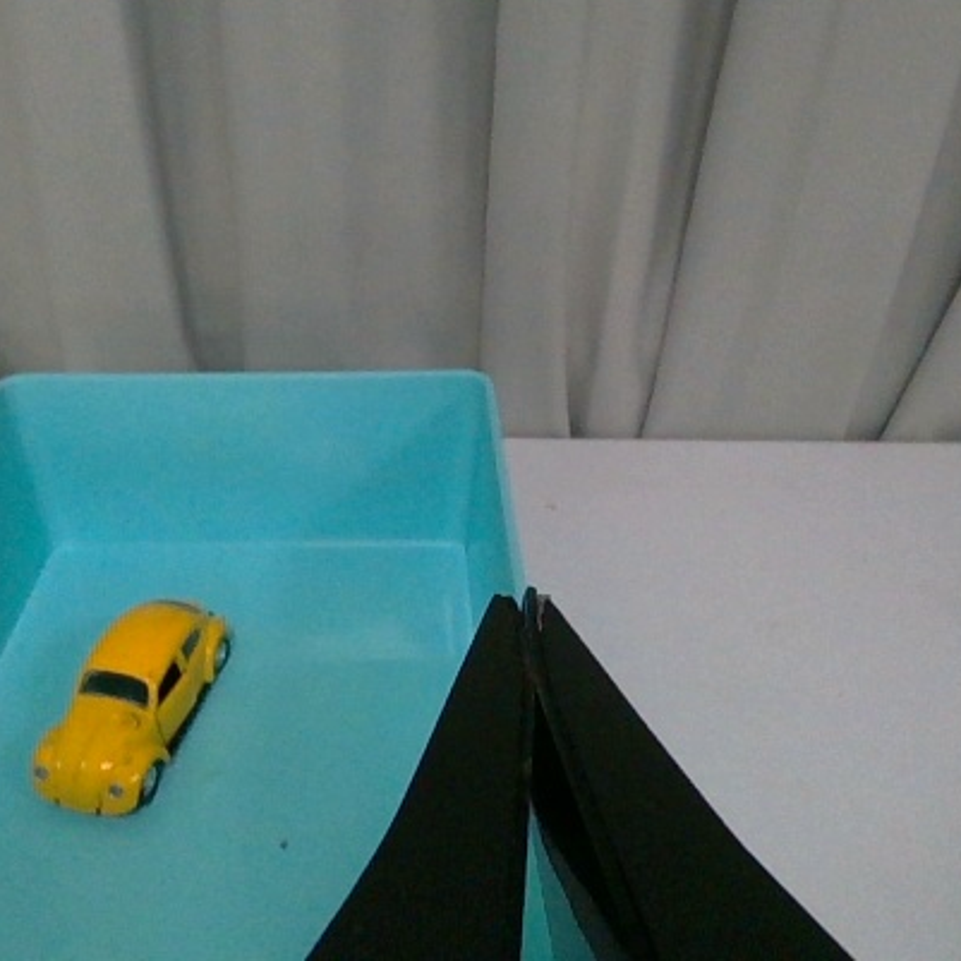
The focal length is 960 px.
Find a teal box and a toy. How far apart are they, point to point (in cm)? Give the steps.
Teal box: at (281, 763), depth: about 38.8 cm
Toy: at (147, 672), depth: about 37.2 cm
Difference across the image: about 6.5 cm
Depth difference = 38.8 - 37.2 = 1.6 cm
Distance = sqrt(difference across the image^2 + depth difference^2) = sqrt(6.5^2 + 1.6^2) = 6.7 cm
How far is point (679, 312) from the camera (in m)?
0.55
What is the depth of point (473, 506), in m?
0.48
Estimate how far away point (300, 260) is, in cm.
52.9
